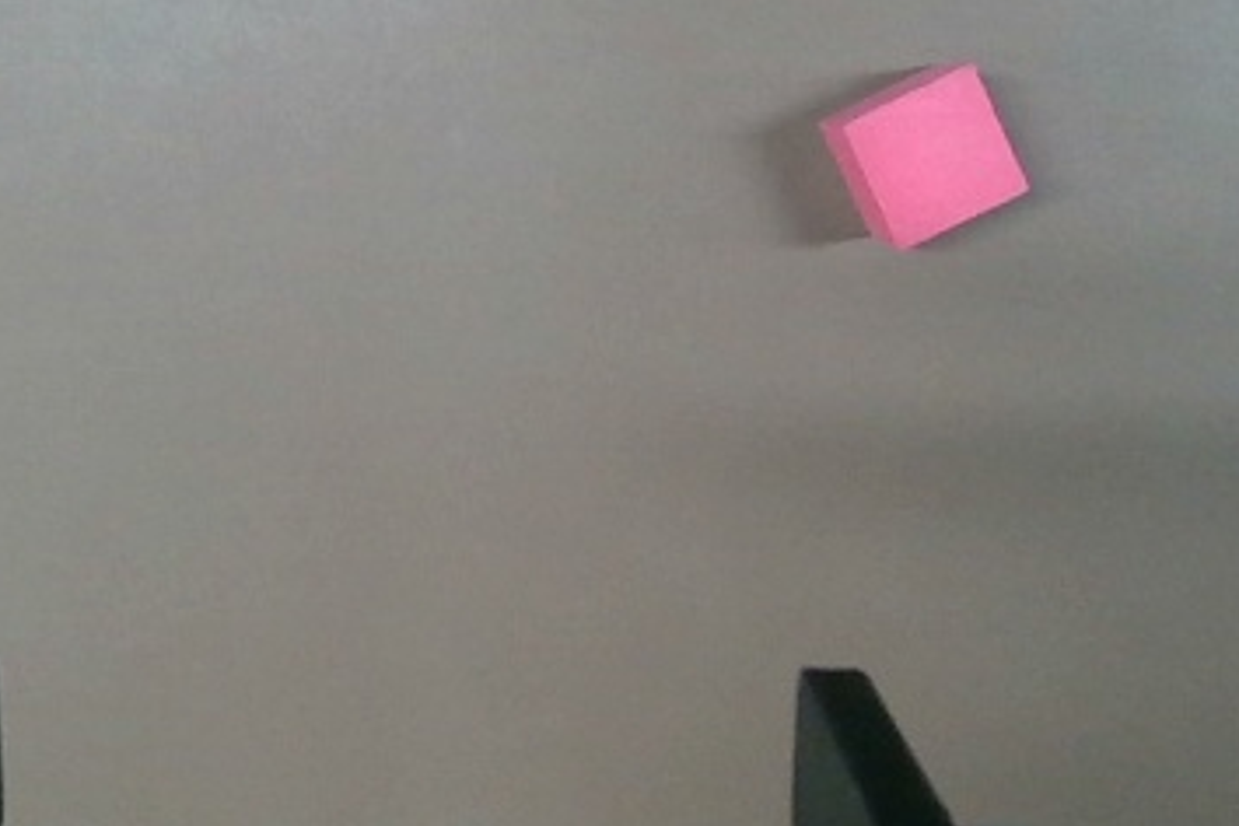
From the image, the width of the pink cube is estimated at 2.6 in.
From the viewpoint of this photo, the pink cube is 22.2 in away.
